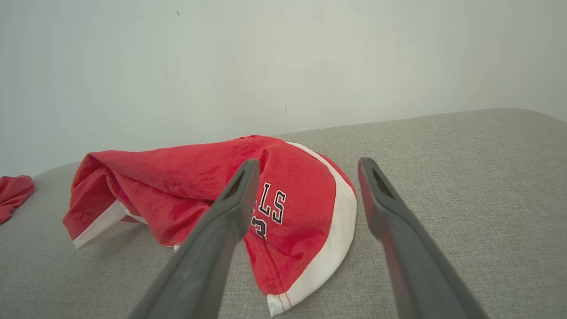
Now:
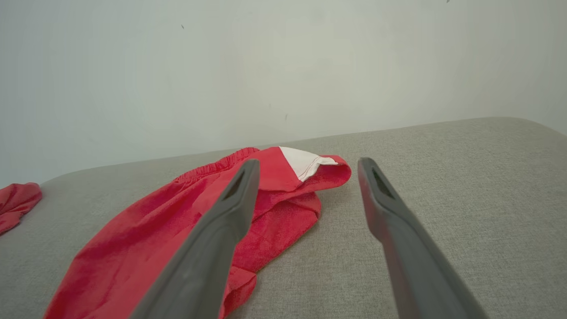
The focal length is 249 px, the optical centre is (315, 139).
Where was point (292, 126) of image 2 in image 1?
[292, 117]
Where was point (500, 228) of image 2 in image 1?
[514, 223]
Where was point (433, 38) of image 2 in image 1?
[439, 25]
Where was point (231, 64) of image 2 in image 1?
[229, 52]
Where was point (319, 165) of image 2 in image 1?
moved
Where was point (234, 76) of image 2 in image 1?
[232, 65]
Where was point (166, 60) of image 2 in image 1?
[161, 48]
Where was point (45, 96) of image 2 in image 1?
[37, 87]
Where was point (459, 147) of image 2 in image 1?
[466, 138]
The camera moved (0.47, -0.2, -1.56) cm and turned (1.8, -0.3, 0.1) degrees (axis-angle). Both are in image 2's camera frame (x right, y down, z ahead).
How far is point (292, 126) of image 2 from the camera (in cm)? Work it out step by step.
Same point in image 1: (292, 117)
Lens distortion: small
Without the rotation = (292, 117) rotated by (-1.8, 0.3, -0.1) degrees = (293, 125)
Shift in x = 293 - 292 = 1 px, too small to triangulate
Estimated depth ~ 62.7 cm
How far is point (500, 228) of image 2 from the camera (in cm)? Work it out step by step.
Same point in image 1: (514, 223)
Lens distortion: small
Without the rotation = (514, 223) rotated by (-1.8, 0.3, -0.1) degrees = (519, 232)
Shift in x = 519 - 500 = 19 px
Pixels from centre = 519 - 315 = 204 px
Depth = (focal length * move right - pixels from centre * move ahead) / shift = (249 * 0.47 - 204 * (-1.56)) / 19 = (117.03 - (-318.24)) / 19 = 435.27 / 19 = 22.9 cm
